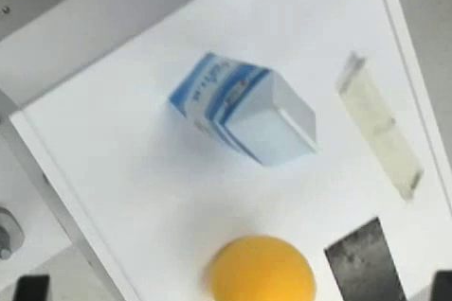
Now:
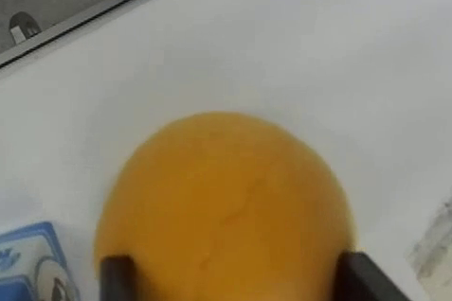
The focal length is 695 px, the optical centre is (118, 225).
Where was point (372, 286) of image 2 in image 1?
on the gripper
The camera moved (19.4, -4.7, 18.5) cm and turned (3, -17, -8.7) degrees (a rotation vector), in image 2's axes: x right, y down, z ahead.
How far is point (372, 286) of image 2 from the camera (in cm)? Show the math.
Same point in image 1: it moves with the camera, so can't triangulate
Depth: about 14.9 cm
